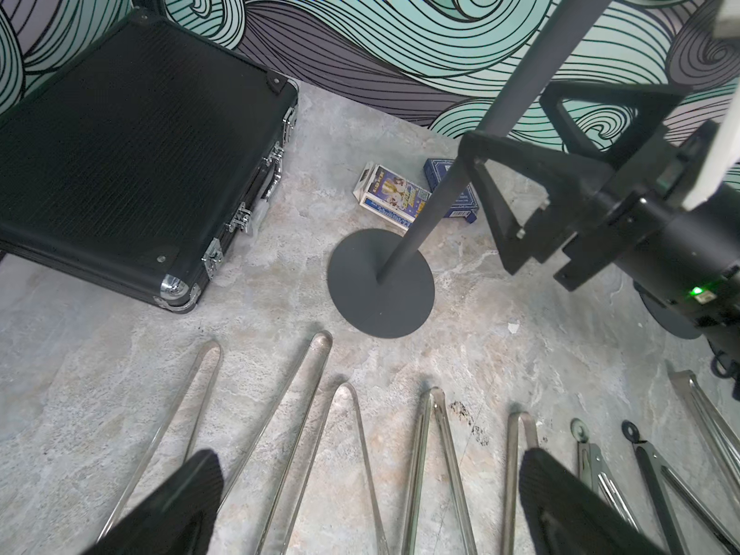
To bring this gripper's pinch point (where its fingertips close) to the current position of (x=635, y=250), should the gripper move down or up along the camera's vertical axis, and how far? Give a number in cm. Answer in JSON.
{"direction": "up", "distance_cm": 6.5}

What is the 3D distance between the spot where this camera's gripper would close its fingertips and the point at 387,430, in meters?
0.259

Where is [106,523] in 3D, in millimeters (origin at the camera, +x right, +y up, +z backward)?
(-215, -188, -248)

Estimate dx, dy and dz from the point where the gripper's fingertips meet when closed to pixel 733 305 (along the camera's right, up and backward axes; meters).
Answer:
(0.173, 0.040, -0.054)

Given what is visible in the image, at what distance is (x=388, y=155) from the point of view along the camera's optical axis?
498 mm

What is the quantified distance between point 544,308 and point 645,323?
199mm

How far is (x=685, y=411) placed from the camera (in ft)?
1.482

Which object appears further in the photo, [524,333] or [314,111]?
[314,111]

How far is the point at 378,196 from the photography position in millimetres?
430

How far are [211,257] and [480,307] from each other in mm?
336

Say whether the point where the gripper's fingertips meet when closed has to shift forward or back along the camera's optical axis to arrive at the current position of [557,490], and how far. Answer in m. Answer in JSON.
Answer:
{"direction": "back", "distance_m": 0.018}

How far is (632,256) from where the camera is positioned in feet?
0.546

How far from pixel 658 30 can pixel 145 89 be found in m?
0.646

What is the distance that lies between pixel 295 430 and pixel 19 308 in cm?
28.4

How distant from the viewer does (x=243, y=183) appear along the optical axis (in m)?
0.337

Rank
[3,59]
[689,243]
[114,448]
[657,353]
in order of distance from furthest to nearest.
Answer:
[657,353], [3,59], [114,448], [689,243]

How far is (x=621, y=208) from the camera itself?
0.474 ft

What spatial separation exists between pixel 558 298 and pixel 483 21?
15.25 inches

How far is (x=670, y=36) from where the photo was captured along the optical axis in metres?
0.422

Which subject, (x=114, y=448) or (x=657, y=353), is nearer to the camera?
(x=114, y=448)

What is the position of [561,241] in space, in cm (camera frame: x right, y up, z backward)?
(9.7, 1.7, -15.7)

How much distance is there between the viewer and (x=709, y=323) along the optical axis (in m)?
0.156

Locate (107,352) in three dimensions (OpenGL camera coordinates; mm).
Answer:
(-252, -68, -297)

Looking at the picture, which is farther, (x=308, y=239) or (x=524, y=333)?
(x=524, y=333)

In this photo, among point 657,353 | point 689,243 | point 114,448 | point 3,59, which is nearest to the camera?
point 689,243

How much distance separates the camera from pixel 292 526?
0.901 feet

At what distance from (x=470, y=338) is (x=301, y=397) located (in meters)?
0.223
